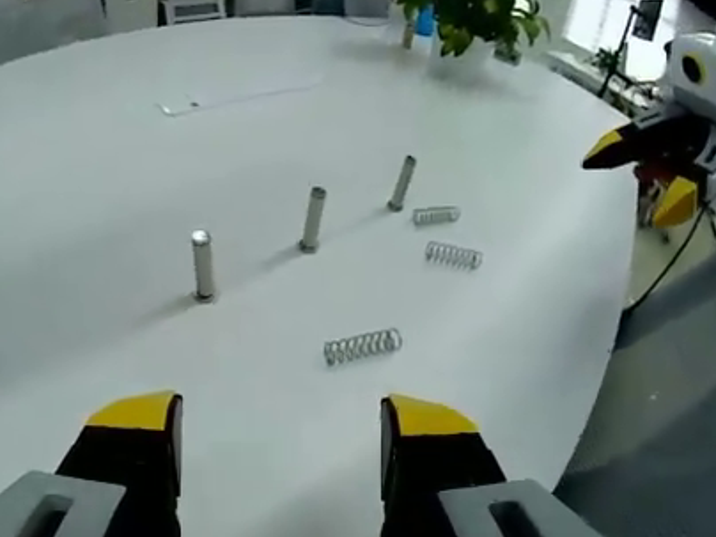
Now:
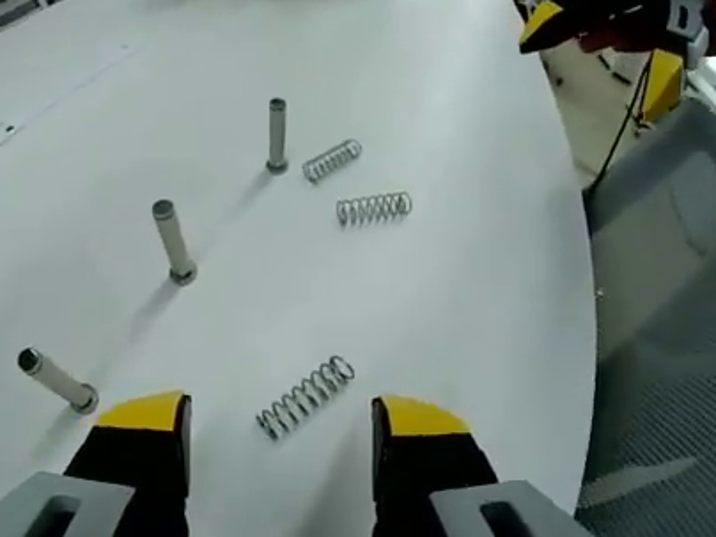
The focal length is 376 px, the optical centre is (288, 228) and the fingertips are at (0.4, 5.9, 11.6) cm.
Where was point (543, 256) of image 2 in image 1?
[567, 339]
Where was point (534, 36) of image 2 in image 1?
[595, 156]
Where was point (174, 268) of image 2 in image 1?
[304, 239]
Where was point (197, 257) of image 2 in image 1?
[321, 240]
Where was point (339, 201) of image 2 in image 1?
[430, 241]
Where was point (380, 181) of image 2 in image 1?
[464, 241]
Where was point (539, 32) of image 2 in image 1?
[599, 155]
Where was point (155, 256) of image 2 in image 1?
[289, 229]
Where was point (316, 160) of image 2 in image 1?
[424, 210]
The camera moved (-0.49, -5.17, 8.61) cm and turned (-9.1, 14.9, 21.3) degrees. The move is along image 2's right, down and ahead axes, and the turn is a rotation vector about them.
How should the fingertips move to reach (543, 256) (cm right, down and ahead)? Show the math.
In image 1: (567, 339)
Lens distortion: too large to triangulate
Depth: about 23.4 cm
Right of the camera: about 19.1 cm
Down from the camera: about 2.1 cm
Offset = (right, down, depth) - fingertips = (19.1, 2.1, 23.4) - (0.4, 5.9, 11.6) = (18.7, -3.8, 11.8) cm
Would closing now pinch that exact spot? no
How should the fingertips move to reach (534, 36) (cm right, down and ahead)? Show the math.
In image 1: (595, 156)
Lens distortion: too large to triangulate
Depth: about 18.9 cm
Right of the camera: about 16.6 cm
Down from the camera: about -13.0 cm
Offset = (right, down, depth) - fingertips = (16.6, -13.0, 18.9) - (0.4, 5.9, 11.6) = (16.2, -18.9, 7.3) cm
Would closing now pinch that exact spot? no
